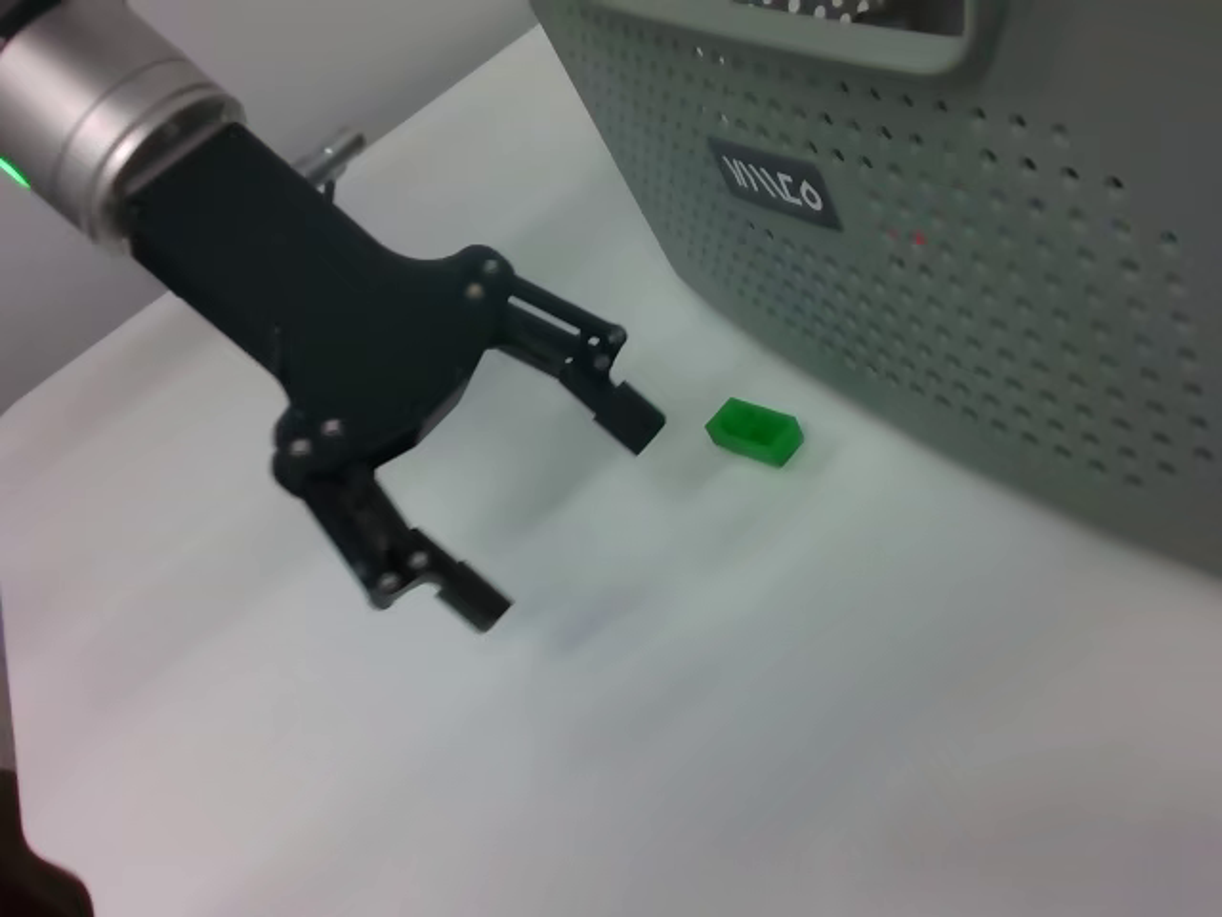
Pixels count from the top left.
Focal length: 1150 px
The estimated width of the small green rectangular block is two centimetres.
